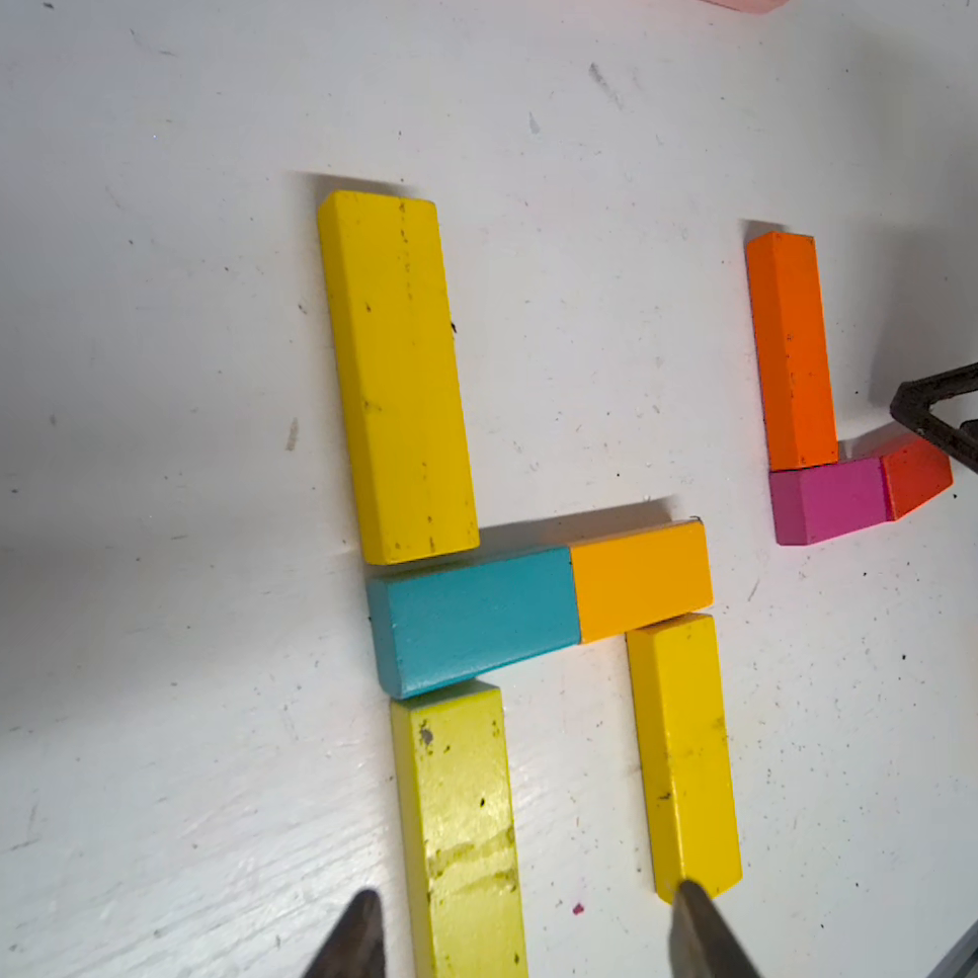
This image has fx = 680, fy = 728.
Q: Width of the teal block near (456,619) please.
A: Around 2.9 centimeters, I'd say.
Q: Width of the yellow block near (375,230) please.
A: Around 3.1 centimeters, I'd say.
Q: depth of the yellow block near (375,230)
A: Around 17.7 centimeters.
Q: What's the z-distance of the teal block near (456,619) from the camera?
A: 18.5 centimeters, roughly.
